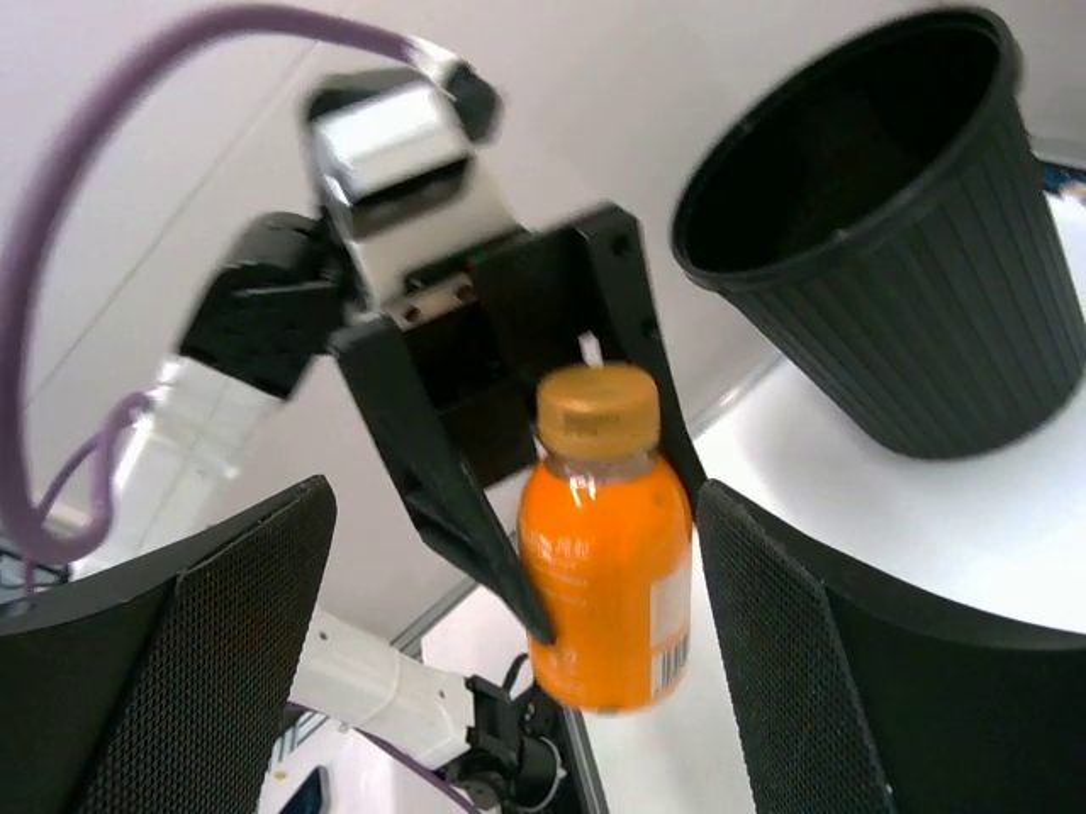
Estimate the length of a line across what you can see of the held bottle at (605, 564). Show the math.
Physical size ≈ 11.8 cm
Edge pixels: (605, 365), (605, 713)
Size in the image = 713 - 365 = 348 px
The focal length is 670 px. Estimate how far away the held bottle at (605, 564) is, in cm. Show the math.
Distance from the camera = focal length · physical size / size in the image = 670 · 11.8 / 348 = 22.7 cm
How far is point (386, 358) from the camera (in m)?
0.215
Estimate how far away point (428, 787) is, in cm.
75.0
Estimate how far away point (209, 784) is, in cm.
9.6
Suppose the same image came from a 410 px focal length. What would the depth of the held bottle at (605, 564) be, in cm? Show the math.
Distance from the camera = focal length · physical size / size in the image = 410 · 11.8 / 348 = 13.9 cm
